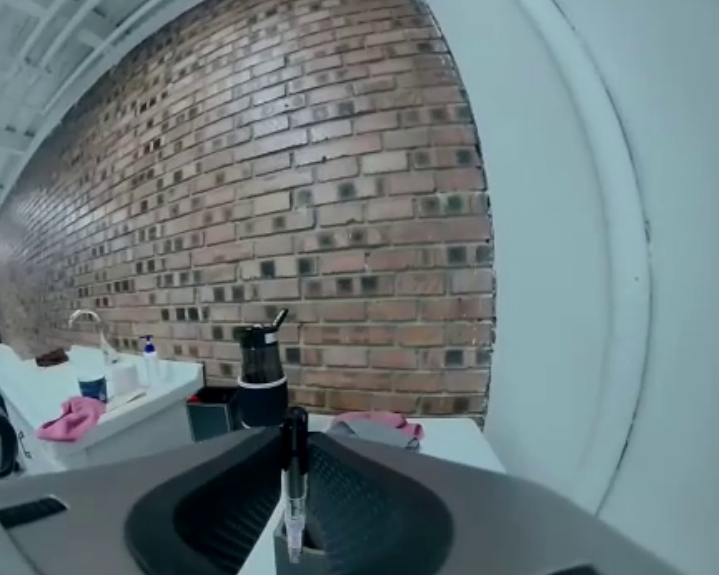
(1) Can you tell if the black pen is closer to the camera than the spot at pixel (345,215)? Write 1 for yes and 0 for no.
Solution: 1
(2) Kindly provide the distance between the spot at pixel (468,397) and the spot at pixel (415,127). Round it.
Solution: 69 centimetres
